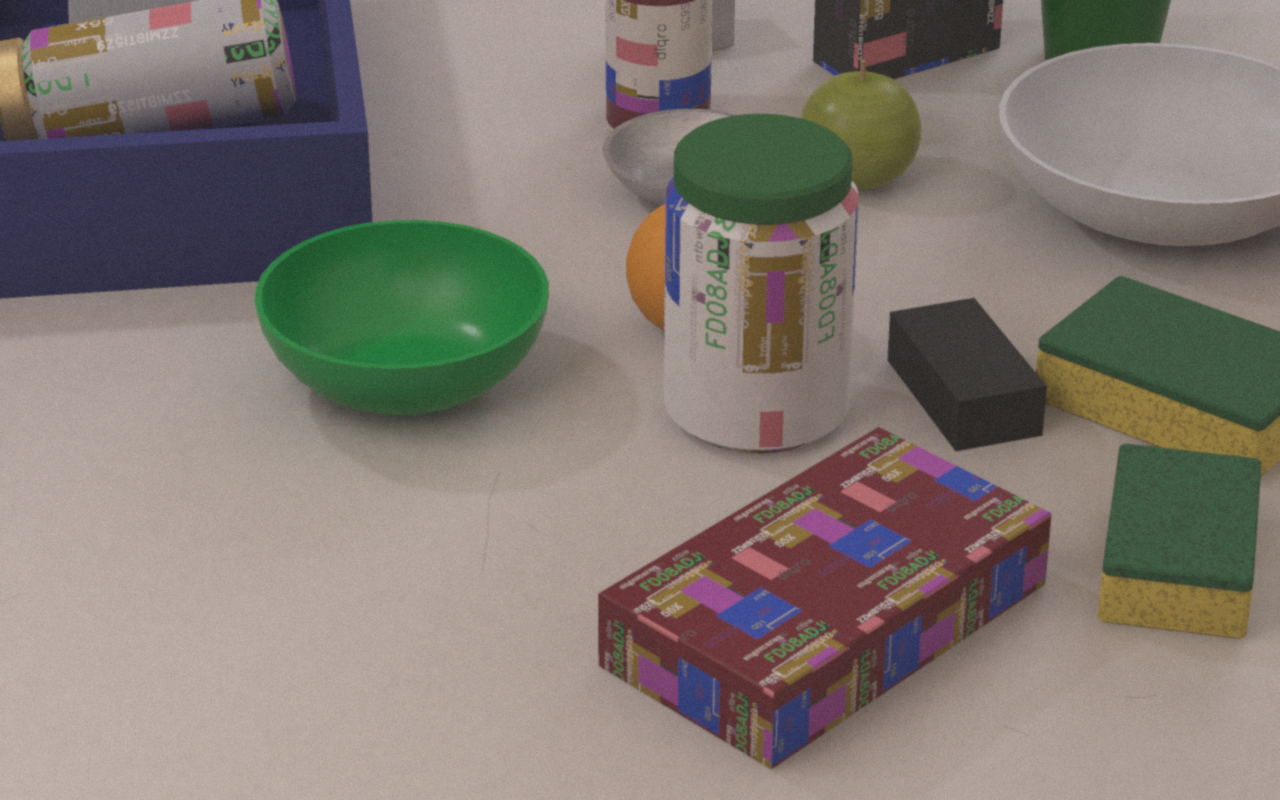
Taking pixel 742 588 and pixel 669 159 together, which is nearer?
pixel 742 588

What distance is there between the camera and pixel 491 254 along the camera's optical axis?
4.583ft

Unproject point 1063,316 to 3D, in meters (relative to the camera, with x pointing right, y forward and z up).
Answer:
(0.195, 1.423, 0.038)

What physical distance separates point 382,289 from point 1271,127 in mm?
456

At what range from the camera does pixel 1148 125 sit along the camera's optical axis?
5.106ft

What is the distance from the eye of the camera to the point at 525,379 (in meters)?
1.376

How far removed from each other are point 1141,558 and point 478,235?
35.5cm

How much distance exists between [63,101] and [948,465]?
1.550 ft

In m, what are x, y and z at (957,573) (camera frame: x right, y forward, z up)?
(0.122, 1.190, -0.067)

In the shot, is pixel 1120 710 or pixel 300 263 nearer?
pixel 1120 710

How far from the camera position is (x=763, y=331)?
1286 mm

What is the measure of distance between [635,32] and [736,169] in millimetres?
283

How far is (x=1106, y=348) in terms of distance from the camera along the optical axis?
1338 millimetres

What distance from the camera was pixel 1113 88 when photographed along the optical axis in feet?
5.113

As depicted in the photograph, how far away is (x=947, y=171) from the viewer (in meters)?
1.542

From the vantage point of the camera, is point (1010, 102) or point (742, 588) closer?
point (742, 588)

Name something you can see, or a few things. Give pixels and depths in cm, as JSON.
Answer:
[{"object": "bowl", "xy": [402, 313], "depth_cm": 140.6}, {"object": "jar", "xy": [759, 282], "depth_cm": 127.3}]

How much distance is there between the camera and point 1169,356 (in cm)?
133.2
